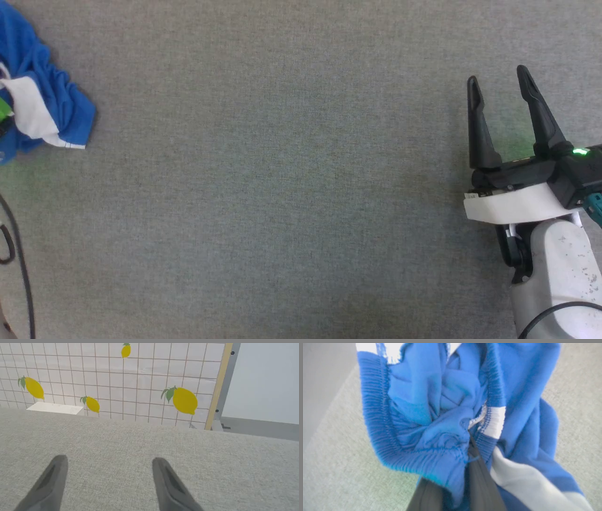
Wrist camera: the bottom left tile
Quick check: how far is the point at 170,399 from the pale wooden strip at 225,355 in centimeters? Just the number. 19.7
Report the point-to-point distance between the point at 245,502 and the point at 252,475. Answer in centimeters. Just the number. 3.7
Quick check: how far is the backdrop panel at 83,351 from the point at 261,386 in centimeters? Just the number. 63.1
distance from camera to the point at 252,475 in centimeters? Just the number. 19.8
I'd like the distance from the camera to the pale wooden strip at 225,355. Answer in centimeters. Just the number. 68.3
